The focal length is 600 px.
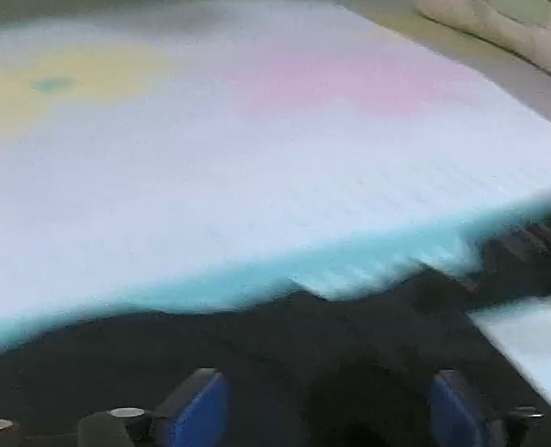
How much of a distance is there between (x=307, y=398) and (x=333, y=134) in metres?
0.339

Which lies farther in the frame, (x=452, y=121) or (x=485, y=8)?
(x=485, y=8)

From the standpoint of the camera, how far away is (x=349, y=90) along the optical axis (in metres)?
0.685

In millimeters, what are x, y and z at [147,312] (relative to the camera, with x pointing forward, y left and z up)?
(369, 81, -55)

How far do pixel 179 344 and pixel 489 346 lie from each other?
18.6 cm

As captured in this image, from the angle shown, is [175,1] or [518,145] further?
[175,1]

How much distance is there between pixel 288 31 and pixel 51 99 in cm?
38.2

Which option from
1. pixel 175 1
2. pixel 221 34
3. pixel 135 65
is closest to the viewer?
pixel 135 65

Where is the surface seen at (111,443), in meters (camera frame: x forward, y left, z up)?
(0.091, 0.027, -0.035)

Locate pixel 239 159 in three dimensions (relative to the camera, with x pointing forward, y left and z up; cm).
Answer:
(55.5, 3.3, 5.9)

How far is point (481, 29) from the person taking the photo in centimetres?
83.5

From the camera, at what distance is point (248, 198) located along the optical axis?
499 millimetres

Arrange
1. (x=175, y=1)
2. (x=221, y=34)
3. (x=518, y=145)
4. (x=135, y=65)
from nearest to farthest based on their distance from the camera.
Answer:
(x=518, y=145), (x=135, y=65), (x=221, y=34), (x=175, y=1)

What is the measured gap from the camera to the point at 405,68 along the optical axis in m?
0.751

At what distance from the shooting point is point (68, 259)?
0.434 metres

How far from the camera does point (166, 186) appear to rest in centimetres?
51.6

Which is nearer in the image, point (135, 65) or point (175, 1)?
point (135, 65)

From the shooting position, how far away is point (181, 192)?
50.9 centimetres

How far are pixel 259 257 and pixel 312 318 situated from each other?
0.089 meters

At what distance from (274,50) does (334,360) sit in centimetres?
57.3

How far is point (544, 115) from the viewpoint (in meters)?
0.644

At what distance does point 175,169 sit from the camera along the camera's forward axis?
0.540m

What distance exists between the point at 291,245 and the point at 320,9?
68.3 cm
